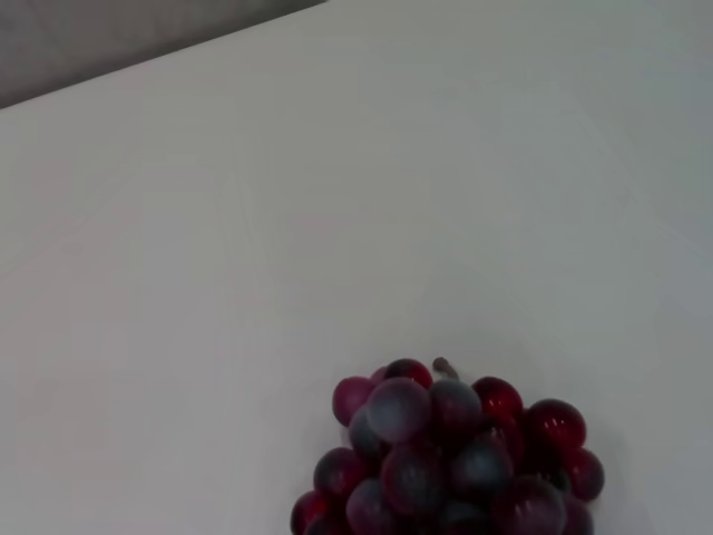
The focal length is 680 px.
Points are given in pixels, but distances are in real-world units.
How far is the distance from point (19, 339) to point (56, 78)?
173 millimetres

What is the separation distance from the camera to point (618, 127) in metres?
0.31

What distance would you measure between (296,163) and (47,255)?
125 millimetres

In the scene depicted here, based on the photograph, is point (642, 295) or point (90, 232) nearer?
point (642, 295)

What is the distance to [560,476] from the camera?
0.681 feet

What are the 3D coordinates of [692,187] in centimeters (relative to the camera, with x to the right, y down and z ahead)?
(14.4, -3.5, 28.7)

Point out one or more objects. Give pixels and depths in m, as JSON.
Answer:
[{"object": "grape", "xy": [446, 457], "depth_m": 0.188}]

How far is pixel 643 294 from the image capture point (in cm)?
26.6

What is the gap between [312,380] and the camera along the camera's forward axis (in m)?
0.26

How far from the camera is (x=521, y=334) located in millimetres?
264

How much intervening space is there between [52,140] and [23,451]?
17.7 cm

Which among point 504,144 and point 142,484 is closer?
point 142,484

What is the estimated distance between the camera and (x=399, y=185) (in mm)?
313

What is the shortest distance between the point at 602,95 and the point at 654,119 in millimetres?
28

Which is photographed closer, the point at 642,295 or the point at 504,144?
the point at 642,295

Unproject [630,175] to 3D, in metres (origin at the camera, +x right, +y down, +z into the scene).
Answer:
(0.122, -0.041, 0.297)

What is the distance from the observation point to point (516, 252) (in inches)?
11.21

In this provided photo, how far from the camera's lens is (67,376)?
0.927ft
